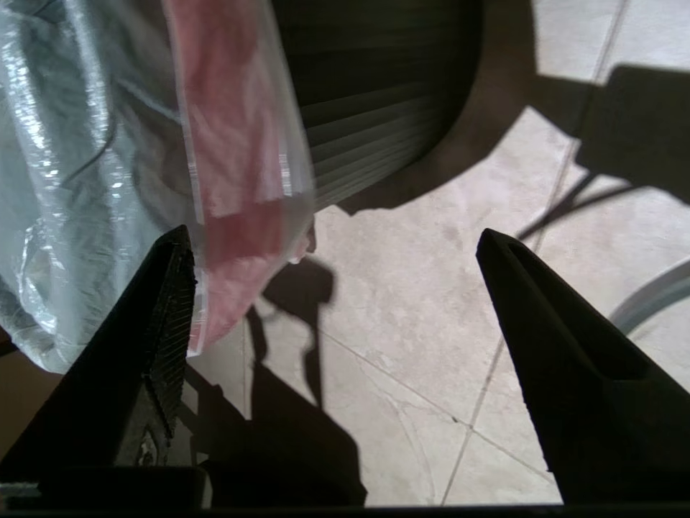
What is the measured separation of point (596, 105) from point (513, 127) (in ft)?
0.155

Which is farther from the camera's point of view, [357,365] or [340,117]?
[357,365]

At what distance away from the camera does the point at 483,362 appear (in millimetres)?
381

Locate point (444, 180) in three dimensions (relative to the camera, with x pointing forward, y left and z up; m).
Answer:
(0.346, -0.072, 0.058)

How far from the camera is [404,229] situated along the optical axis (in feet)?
1.261

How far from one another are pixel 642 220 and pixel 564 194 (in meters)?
0.043

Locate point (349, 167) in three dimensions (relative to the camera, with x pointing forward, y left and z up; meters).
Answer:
(0.262, -0.002, 0.051)

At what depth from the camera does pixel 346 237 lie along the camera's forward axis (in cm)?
42.9

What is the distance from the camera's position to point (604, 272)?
29.9cm

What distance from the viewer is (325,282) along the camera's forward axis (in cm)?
46.9

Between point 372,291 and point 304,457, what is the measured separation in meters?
0.309

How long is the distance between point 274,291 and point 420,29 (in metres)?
0.351

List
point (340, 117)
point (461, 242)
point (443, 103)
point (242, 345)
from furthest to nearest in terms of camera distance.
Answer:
point (242, 345) → point (461, 242) → point (443, 103) → point (340, 117)

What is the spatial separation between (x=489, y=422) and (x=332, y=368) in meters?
0.175

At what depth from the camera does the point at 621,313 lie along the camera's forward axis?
0.983 feet

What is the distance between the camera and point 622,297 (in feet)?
0.973

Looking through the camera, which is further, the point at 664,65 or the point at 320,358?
the point at 320,358

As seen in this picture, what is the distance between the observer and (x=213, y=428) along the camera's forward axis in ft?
2.604

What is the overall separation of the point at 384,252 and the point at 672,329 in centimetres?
20.3

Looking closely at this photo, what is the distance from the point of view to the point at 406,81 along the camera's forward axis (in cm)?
25.0

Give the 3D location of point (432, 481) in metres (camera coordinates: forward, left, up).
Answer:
(0.464, -0.085, -0.220)

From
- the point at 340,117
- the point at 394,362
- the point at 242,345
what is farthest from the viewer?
the point at 242,345

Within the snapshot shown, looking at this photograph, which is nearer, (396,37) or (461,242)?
(396,37)
